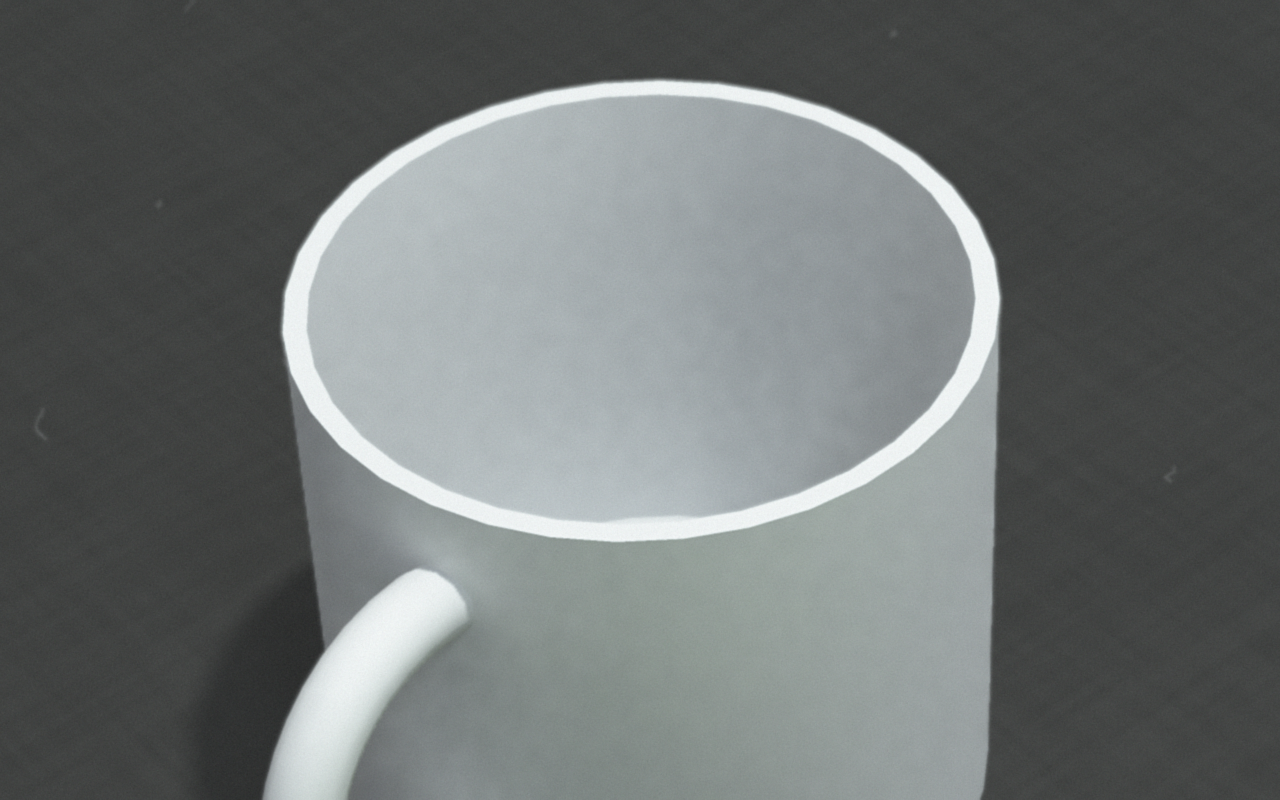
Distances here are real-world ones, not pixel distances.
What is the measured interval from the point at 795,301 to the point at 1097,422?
7.3 centimetres

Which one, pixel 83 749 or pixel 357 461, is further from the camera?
pixel 83 749

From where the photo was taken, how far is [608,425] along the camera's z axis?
0.566 meters

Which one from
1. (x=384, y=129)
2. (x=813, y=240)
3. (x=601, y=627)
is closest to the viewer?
(x=601, y=627)

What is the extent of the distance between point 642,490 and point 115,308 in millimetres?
103

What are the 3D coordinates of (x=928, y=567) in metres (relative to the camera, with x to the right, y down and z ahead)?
(0.036, 0.021, 0.487)

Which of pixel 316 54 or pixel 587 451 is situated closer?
pixel 587 451

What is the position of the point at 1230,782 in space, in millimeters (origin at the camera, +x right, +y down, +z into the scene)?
(82, 53, 539)

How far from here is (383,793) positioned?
1.695 ft

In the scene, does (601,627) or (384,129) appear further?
(384,129)

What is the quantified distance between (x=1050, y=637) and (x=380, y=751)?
10.7 centimetres

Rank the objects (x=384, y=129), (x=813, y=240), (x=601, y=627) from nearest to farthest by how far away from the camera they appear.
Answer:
(x=601, y=627)
(x=813, y=240)
(x=384, y=129)

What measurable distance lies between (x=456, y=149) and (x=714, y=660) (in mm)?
88

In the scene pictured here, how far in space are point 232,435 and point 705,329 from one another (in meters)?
0.089

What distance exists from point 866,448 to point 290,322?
0.098m

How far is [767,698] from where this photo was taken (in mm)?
482

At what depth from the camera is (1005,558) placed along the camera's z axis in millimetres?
575

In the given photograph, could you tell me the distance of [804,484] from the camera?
567mm

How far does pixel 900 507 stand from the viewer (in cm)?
47.5

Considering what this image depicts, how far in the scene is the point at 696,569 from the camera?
465 mm

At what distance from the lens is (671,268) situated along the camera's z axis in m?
0.547

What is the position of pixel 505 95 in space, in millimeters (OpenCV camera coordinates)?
(-23, -52, 665)

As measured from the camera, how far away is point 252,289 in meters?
0.629
